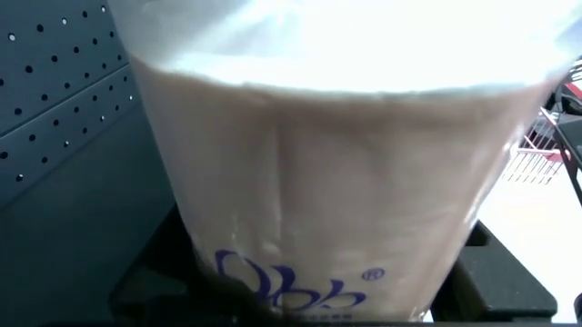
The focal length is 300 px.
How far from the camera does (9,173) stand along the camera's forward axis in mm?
242

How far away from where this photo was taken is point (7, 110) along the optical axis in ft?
0.742
